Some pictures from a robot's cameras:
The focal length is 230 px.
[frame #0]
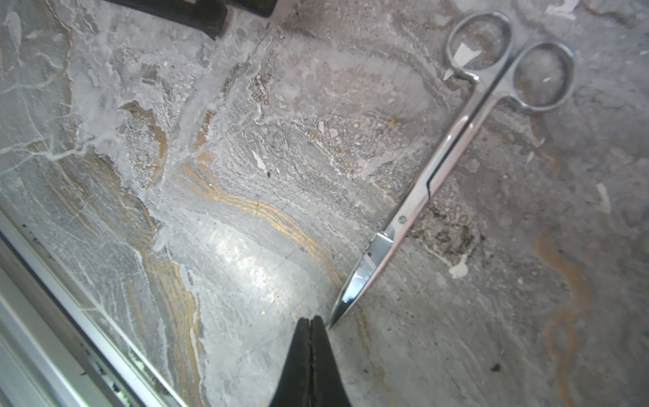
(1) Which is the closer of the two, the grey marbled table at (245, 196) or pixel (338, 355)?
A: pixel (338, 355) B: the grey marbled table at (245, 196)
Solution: A
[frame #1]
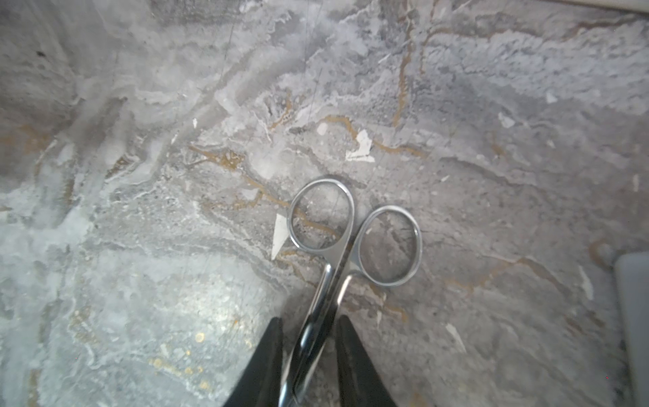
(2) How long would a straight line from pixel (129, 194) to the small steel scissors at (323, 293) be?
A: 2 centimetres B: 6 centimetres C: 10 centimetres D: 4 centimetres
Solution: C
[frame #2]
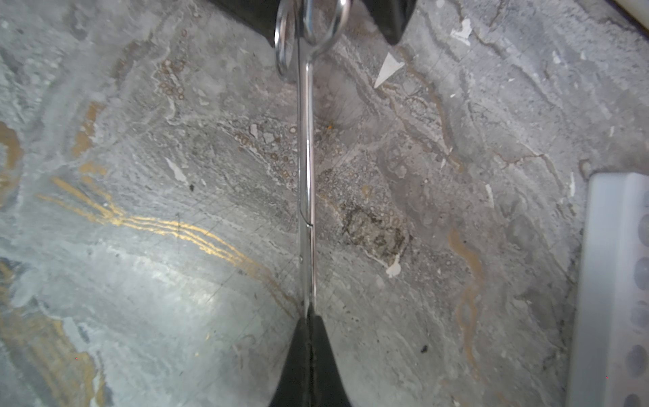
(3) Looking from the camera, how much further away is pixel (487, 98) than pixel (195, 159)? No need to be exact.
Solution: 2 centimetres.
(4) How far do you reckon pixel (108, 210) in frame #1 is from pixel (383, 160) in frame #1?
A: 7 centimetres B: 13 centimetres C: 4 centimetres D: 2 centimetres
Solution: B
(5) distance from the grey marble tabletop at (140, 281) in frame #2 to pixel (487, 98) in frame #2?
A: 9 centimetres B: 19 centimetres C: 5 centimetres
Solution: B
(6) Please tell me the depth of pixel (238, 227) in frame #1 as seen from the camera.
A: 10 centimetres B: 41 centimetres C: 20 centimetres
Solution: A
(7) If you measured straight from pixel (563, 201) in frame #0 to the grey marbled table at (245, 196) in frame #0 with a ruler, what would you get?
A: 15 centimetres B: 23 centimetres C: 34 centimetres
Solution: A
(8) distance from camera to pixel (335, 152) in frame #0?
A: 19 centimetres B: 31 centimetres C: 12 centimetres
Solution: C
